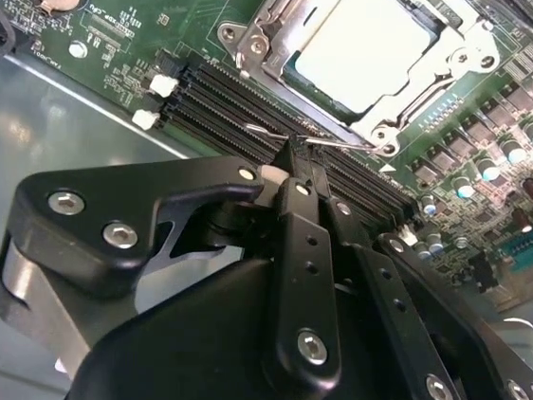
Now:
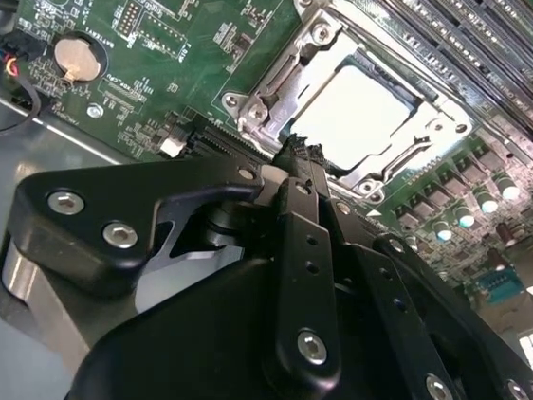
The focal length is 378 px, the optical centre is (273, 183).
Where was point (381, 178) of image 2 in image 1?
[396, 125]
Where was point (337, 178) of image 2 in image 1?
[347, 125]
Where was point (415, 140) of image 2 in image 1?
[436, 78]
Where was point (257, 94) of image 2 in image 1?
[257, 22]
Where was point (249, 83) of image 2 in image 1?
[249, 10]
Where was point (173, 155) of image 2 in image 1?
[164, 97]
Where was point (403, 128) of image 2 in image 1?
[422, 61]
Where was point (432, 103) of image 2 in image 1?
[457, 29]
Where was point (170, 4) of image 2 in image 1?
out of view
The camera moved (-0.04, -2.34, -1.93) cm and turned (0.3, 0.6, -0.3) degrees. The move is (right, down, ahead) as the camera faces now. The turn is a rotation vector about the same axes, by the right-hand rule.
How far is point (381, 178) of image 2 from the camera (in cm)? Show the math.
In image 1: (396, 125)
Lens distortion: small
Without the rotation = (396, 125) rotated by (-0.3, -0.6, 0.3) degrees = (392, 128)
Disparity in y = 128 - 178 = -50 px
Pixels from centre = 128 - 183 = -55 px
Depth = (focal length * move down - pixels from centre * move ahead) / disparity = (378 * (-2.34) - (-55) * (-1.93)) / (-50) = (-884.52 - 106.15) / (-50) = -990.67 / (-50) = 19.8 cm
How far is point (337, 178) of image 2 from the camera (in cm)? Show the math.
In image 1: (347, 125)
Lens distortion: small
Without the rotation = (347, 125) rotated by (-0.3, -0.6, 0.3) degrees = (343, 128)
Disparity in y = 128 - 178 = -50 px
Pixels from centre = 128 - 183 = -55 px
Depth = (focal length * move down - pixels from centre * move ahead) / disparity = (378 * (-2.34) - (-55) * (-1.93)) / (-50) = (-884.52 - 106.15) / (-50) = -990.67 / (-50) = 19.8 cm
